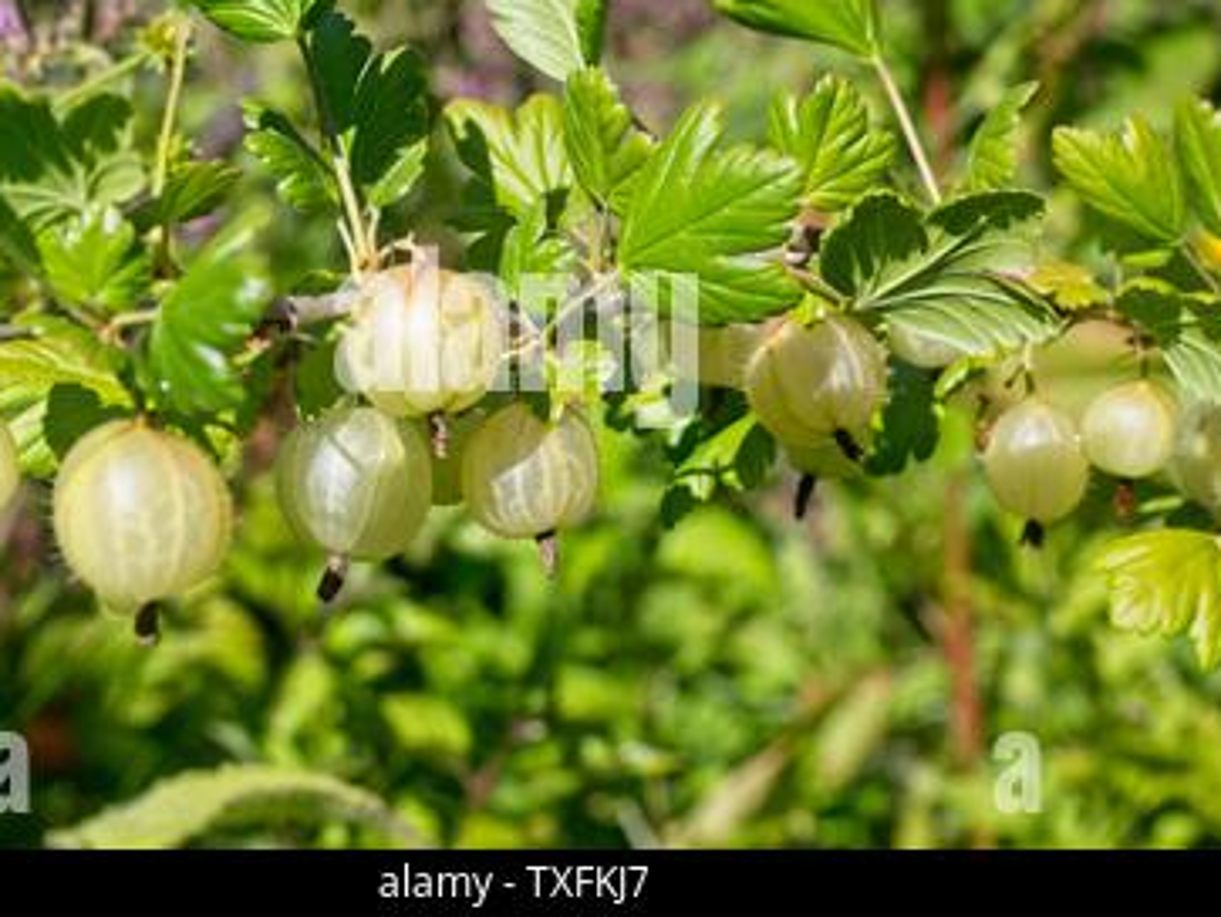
the green leaf at 231,807 observed depth: 49 centimeters.
measured distance the gooseberry cluster at 423,436 to the point at 190,298: 5 centimeters.
depth of the gooseberry cluster at 423,436: 38 centimeters.
